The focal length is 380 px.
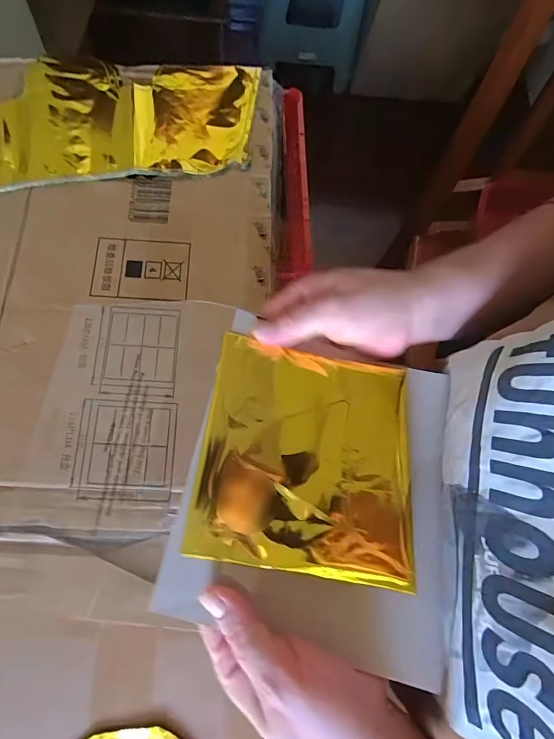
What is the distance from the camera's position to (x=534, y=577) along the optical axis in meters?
0.177

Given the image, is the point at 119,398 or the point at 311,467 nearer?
the point at 311,467

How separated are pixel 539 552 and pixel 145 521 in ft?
0.795

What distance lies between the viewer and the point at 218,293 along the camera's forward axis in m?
0.359

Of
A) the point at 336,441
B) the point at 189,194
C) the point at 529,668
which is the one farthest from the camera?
the point at 189,194

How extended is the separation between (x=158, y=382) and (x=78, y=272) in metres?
0.135

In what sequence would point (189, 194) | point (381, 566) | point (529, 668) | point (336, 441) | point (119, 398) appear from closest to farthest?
point (529, 668) < point (381, 566) < point (336, 441) < point (119, 398) < point (189, 194)

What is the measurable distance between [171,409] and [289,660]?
0.644 ft

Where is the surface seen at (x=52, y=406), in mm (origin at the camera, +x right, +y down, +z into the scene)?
(-194, 31, 293)

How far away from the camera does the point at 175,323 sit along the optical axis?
33.8cm

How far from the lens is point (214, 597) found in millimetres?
192

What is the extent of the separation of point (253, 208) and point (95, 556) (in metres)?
0.353

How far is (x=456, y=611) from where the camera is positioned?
198 mm

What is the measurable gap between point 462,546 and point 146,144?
442 millimetres

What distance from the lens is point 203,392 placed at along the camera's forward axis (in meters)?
0.317

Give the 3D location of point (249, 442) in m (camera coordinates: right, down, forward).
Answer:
(-0.021, 0.047, 0.239)

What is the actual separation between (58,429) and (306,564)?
0.221 metres

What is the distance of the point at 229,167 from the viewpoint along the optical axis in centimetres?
41.0

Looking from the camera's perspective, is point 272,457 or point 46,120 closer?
point 272,457

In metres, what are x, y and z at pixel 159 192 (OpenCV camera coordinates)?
(-0.126, -0.181, 0.382)

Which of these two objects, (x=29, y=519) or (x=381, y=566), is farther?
(x=29, y=519)

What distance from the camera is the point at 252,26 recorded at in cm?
185.6

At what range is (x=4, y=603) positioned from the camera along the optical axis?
239 millimetres
